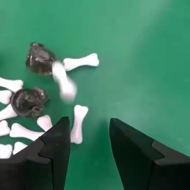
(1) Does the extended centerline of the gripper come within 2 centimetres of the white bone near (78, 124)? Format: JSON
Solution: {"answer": true}
